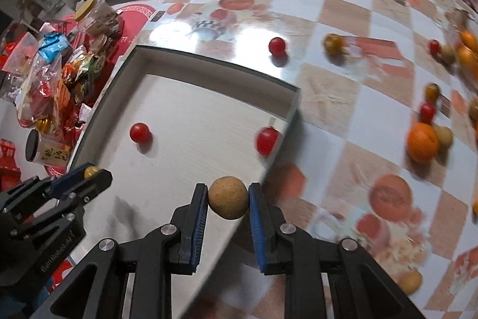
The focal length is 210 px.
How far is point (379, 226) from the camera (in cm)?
13.5
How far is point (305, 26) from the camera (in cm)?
20.6
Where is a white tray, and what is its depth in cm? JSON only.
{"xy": [204, 109], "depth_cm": 21.0}
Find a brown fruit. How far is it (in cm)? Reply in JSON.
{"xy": [228, 196], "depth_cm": 10.9}
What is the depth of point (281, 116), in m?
0.187
